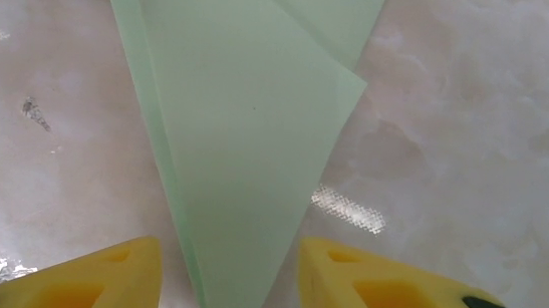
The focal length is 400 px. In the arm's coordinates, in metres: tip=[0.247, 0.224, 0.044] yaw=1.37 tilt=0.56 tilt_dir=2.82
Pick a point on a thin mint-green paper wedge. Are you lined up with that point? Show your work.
Thin mint-green paper wedge: at (248, 143)
Spot straight below the gripper: (221, 225)
Error right in the image ≈ 0.009 m
Error up in the image ≈ 0.026 m
Image right, in the arm's axes = (cos(yaw), sin(yaw)) = (cos(1.37), sin(1.37)) = (0.199, 0.980)
Image up, in the arm's axes = (-sin(yaw), cos(yaw)) = (-0.980, 0.199)
Move = error right × image right + error up × image up = 0.009 × (0.199, 0.980) + 0.026 × (-0.980, 0.199) = (-0.024, 0.014) m
Target = tip + move = (0.247, 0.224) + (-0.024, 0.014) = (0.223, 0.238) m
Length of the move = √((-0.024)² + 0.014²) = 0.028 m
Lined up (within 0.02 m)? 0.028 ≥ 0.02, so no
